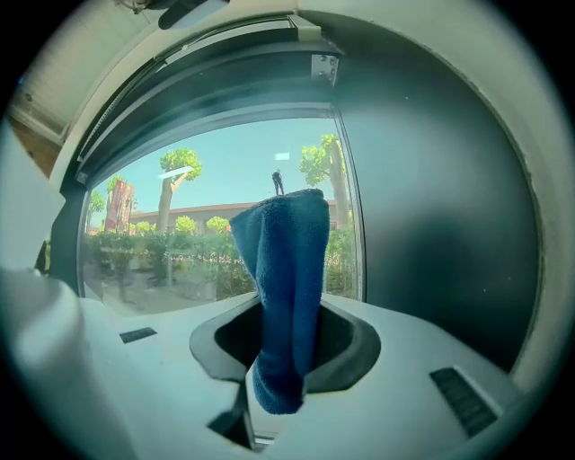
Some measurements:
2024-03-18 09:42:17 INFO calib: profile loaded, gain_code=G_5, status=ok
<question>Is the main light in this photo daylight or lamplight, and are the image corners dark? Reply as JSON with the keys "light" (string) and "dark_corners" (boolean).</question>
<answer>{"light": "daylight", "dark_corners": true}</answer>
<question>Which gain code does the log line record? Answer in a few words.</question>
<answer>G_5</answer>
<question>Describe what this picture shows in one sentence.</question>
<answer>A fisheye view shows a blue cloth held in a white and black gripper in front of a window, with trees, a hedge and a low building outside and a dark panel to the right.</answer>
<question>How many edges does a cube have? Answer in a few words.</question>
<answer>Twelve edges</answer>
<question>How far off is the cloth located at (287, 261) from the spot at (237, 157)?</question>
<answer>Roughly 189 millimeters.</answer>
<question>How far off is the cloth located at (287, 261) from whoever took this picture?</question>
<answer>Roughly 78 millimeters.</answer>
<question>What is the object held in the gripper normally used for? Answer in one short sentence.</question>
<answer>It is normally used for wiping or drying things.</answer>
